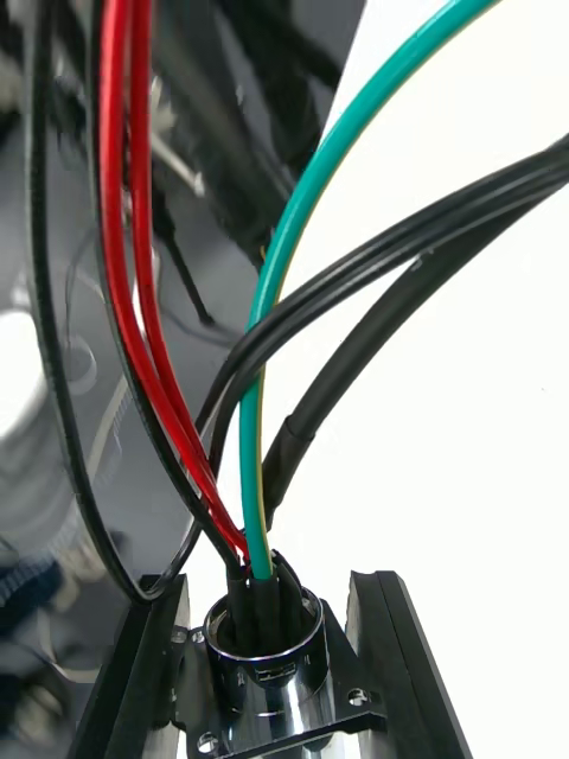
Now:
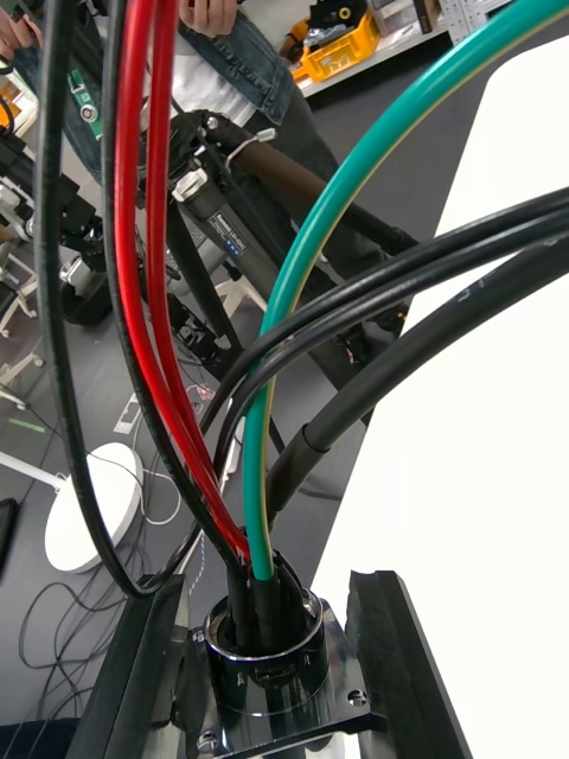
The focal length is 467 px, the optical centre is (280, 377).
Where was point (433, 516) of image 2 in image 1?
[354, 299]
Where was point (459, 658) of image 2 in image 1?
[378, 409]
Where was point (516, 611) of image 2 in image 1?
[426, 364]
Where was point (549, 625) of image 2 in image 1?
[453, 369]
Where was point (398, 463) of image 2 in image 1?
[321, 257]
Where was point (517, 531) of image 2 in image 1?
[429, 300]
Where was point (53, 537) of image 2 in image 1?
out of view
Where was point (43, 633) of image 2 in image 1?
out of view
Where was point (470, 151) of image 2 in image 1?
out of view
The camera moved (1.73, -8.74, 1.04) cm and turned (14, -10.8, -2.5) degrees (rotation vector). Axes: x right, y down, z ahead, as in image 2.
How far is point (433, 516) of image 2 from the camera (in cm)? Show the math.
Match in image 1: (354, 299)
Lens distortion: small
Without the rotation = (354, 299) rotated by (-14, 10.8, 2.5) degrees = (448, 419)
Parallax in y = 419 − 516 = -97 px
Pixels from centre = 419 − 377 = 42 px
Depth = (focal length × move down − pixels from centre × move ahead) / parallax = (467 × (-8.74) − 42 × 1.04) / (-97) = (-4081.58 − 43.68) / (-97) = -4125.26 / (-97) = 42.5 cm
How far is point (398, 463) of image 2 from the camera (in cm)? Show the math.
Match in image 1: (321, 257)
Lens distortion: small
Without the rotation = (321, 257) rotated by (-14, 10.8, 2.5) degrees = (413, 376)
Parallax in y = 376 − 463 = -87 px
Pixels from centre = 376 − 377 = -1 px
Depth = (focal length × move down − pixels from centre × move ahead) / parallax = (467 × (-8.74) − (-1) × 1.04) / (-87) = (-4081.58 − (-1.04)) / (-87) = -4080.54 / (-87) = 46.9 cm
